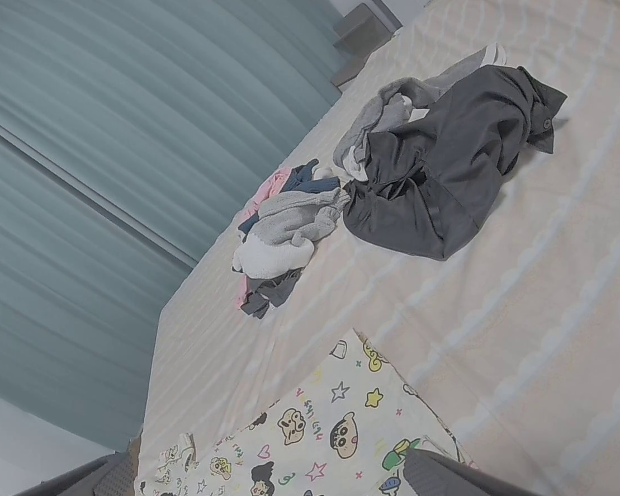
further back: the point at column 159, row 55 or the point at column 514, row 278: point at column 159, row 55
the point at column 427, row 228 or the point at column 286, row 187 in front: point at column 427, row 228
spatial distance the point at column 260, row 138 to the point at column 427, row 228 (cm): 137.0
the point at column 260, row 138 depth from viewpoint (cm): 156.3
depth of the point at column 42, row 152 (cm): 110.4
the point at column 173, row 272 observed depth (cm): 152.1
